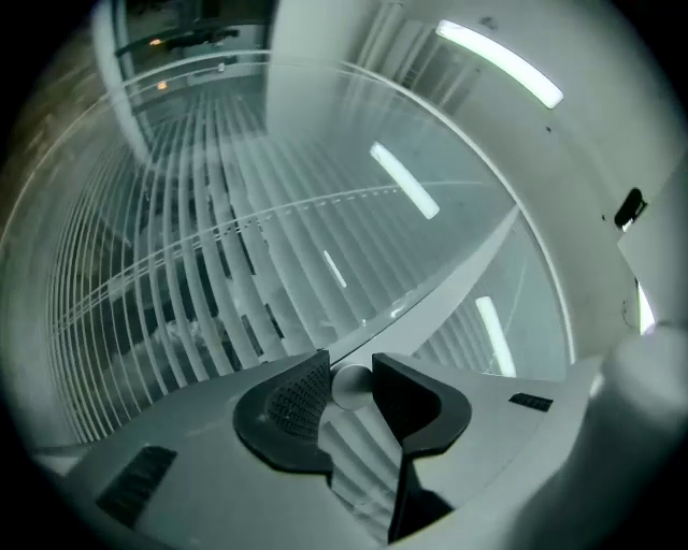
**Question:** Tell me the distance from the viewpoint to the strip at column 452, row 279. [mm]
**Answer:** Close to 177 millimetres.

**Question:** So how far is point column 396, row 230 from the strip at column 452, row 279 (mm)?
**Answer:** Just about 102 millimetres.

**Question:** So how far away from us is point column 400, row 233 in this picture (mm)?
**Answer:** The depth is 225 millimetres.

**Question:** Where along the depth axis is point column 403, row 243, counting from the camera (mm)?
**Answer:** Roughly 219 millimetres.

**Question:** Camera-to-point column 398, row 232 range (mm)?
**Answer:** Depth: 224 millimetres.

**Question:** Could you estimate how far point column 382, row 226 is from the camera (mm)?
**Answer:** Roughly 219 millimetres.

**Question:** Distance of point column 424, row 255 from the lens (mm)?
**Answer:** Around 220 millimetres.

